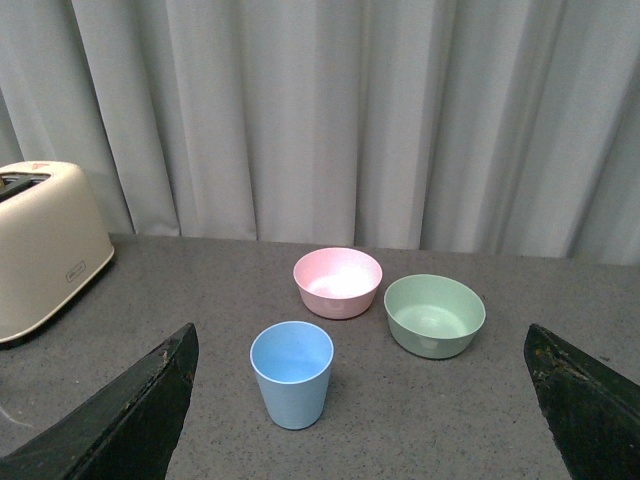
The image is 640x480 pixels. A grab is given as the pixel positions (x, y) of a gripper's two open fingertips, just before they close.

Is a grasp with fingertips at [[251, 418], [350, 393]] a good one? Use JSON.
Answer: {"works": false, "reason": "slips"}

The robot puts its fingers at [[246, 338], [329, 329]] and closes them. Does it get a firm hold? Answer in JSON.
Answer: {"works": false, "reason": "slips"}

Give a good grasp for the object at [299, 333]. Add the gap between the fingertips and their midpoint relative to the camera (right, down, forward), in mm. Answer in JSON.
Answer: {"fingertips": [[245, 374], [340, 367]], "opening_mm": 90, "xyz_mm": [-26, 120, 378]}

